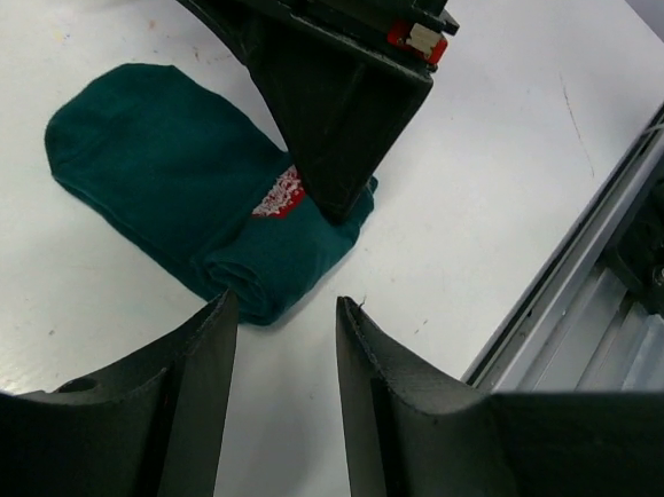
Along where the gripper points, the separation between its tips and the fabric @ [153, 150] is 8 centimetres.
The lateral move that lines the hand up with the fabric @ [153, 150] is 6 centimetres left.
